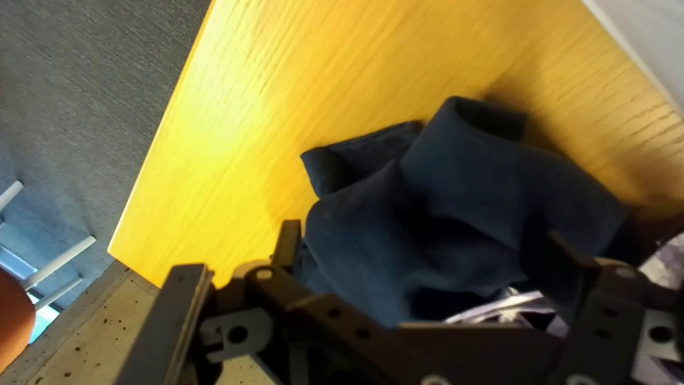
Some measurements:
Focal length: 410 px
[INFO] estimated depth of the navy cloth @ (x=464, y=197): 6.2 in
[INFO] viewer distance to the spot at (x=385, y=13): 7.3 in
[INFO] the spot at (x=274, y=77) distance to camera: 8.8 in
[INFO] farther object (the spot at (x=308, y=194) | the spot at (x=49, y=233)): the spot at (x=49, y=233)
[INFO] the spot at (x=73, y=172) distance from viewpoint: 63.3 in
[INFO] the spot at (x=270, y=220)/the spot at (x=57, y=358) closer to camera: the spot at (x=270, y=220)
